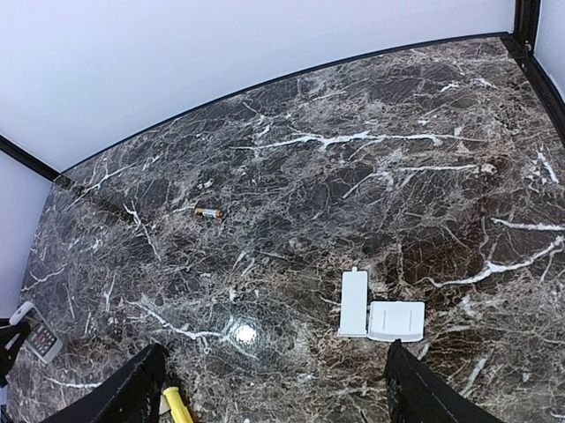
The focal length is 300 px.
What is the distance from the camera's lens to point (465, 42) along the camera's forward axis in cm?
32.4

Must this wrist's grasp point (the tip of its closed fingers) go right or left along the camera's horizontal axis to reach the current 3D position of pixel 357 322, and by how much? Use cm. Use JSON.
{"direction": "right", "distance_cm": 7.4}

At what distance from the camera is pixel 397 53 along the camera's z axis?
1.206ft

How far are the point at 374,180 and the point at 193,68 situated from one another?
35.9 cm

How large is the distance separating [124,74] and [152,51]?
83 mm

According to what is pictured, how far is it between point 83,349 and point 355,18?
26.16 inches

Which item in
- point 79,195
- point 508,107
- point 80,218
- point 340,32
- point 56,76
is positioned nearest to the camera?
point 508,107

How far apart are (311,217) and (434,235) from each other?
0.425 ft

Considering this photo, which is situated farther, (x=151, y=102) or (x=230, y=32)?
(x=151, y=102)

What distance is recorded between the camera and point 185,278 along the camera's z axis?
1.183 feet

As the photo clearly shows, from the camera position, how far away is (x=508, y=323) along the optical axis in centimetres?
19.1

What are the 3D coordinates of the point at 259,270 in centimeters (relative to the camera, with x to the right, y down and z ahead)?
(-1.5, 6.3, 32.0)

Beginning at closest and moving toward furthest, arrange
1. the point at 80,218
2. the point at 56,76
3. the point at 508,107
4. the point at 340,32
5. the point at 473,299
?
1. the point at 473,299
2. the point at 508,107
3. the point at 340,32
4. the point at 56,76
5. the point at 80,218

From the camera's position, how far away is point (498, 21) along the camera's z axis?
30.9 cm

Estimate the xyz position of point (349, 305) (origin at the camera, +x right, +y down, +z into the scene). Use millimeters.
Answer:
(68, 85, 262)

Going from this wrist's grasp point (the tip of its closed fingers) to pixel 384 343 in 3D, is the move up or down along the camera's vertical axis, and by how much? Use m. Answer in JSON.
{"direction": "down", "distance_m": 0.062}

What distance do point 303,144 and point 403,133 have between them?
12.2 cm

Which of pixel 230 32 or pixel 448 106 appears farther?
pixel 230 32

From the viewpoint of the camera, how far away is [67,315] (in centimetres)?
45.1

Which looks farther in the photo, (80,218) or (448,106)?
(80,218)

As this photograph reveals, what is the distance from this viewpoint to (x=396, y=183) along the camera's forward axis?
0.960 ft

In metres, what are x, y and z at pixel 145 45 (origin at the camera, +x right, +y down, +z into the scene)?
(-0.213, -0.276, 0.417)

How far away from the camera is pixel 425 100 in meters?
0.32

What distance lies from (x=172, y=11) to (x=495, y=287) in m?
0.52

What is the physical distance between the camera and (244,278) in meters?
0.33

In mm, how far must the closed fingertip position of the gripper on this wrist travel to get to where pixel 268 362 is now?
202

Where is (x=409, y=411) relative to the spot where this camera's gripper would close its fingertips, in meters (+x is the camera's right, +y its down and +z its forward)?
(0.043, 0.013, -0.017)
